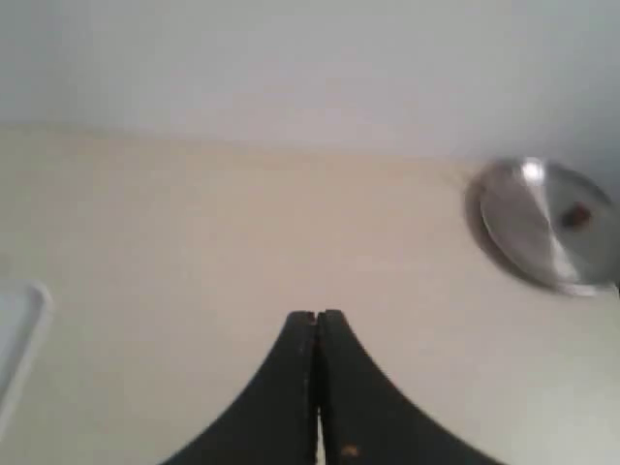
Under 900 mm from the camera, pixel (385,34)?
Yep.
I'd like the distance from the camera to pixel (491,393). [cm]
Approx. 48 cm.
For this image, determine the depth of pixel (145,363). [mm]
Approx. 433 mm.
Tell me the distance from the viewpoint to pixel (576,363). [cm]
Approx. 51 cm.
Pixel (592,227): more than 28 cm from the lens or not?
Yep.
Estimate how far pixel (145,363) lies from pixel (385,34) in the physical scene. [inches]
Approx. 15 in.
